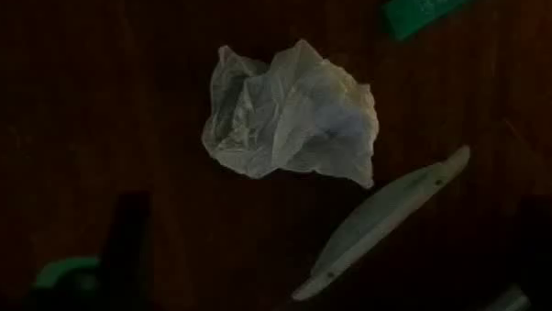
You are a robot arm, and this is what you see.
**Question:** Depth estimate for the pale curved strip at pixel 381,227, please. Tell me briefly.
**Answer:** 58.6 cm, roughly.

**Question:** What distance is the surface at 391,30 from the camera at? Tell me briefly.
**Answer:** About 55.6 cm from the camera.

**Question:** 30 cm: is the surface at 286,191 farther than that from the camera? (Y/N)
**Answer:** Y.

**Question:** Give an estimate of the distance between the surface at 286,191 and the pale curved strip at pixel 381,227. Tell me briefly.
**Answer:** About 8.6 cm.

**Question:** what is distance of the surface at 442,71 to the camera
Tell me briefly.
**Answer:** 58.4 cm or so.

**Question:** Depth reading at the surface at 12,144? Tell me briefly.
**Answer:** Looks like 51.8 cm.

**Question:** What's the distance from my viewpoint to the surface at 254,82? Tell me briefly.
**Answer:** About 53.4 cm from the camera.

**Question:** distance from the surface at 254,82 to the surface at 391,30? Tell me briefly.
**Answer:** Around 12.0 cm, point to point.

